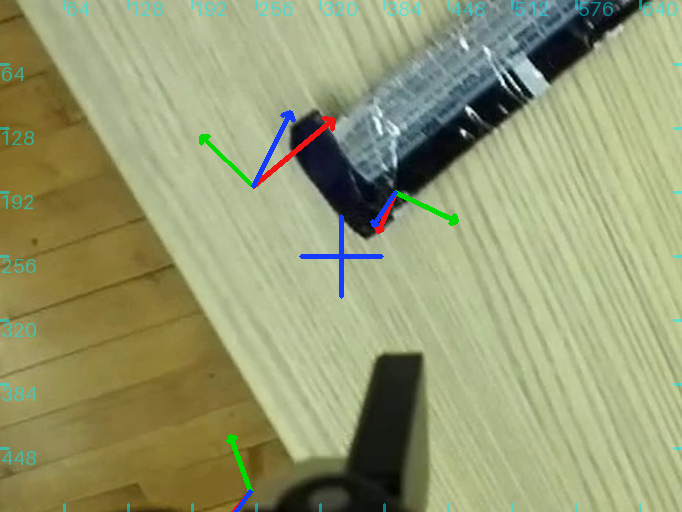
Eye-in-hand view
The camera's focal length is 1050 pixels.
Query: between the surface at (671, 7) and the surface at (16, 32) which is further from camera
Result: The surface at (16, 32)
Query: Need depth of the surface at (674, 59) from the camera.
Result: 34.5 centimeters
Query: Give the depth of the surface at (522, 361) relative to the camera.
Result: 38.8 centimeters
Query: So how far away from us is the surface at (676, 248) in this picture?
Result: 36.5 centimeters
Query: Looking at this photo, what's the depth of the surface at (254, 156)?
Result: 37.8 centimeters
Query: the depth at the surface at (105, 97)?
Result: 38.0 centimeters
